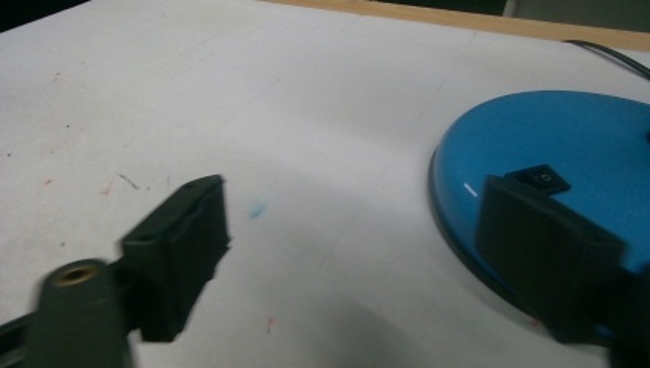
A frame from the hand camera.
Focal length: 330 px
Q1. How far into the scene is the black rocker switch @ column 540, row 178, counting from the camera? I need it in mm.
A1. ~140 millimeters

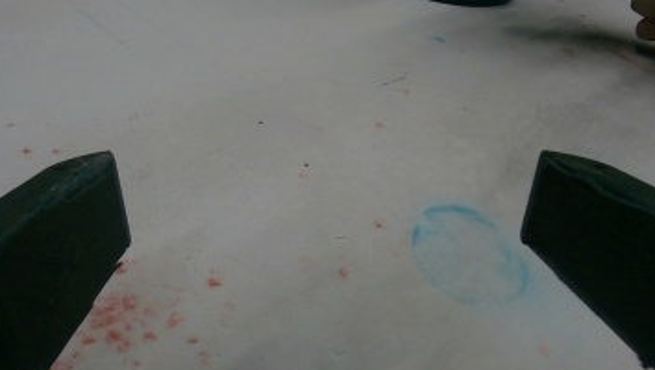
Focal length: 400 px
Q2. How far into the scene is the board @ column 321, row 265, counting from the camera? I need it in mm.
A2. ~178 millimeters

